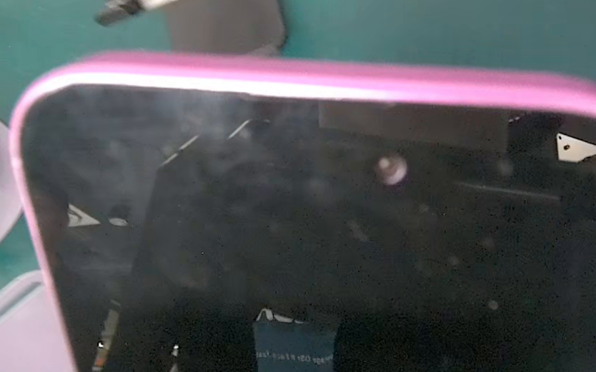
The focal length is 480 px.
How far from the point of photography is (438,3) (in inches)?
10.22

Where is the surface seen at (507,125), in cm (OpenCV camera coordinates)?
(2.1, -0.6, 4.7)

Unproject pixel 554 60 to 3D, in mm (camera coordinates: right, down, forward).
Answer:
(134, -61, 243)

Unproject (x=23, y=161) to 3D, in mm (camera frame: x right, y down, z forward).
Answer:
(-31, -3, 55)

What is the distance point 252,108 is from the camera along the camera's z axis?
0.050 metres

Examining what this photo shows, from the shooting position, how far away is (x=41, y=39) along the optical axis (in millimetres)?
323

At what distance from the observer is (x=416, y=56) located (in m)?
0.260

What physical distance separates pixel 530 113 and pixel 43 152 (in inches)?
2.04

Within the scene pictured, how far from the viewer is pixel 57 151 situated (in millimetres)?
55

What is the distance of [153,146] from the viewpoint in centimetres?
5.4

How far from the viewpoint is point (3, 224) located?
0.315 m

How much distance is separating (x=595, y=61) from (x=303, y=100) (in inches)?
9.77

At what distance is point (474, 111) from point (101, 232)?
0.146 ft

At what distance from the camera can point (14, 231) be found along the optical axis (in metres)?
0.314

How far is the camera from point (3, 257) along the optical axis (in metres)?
0.315
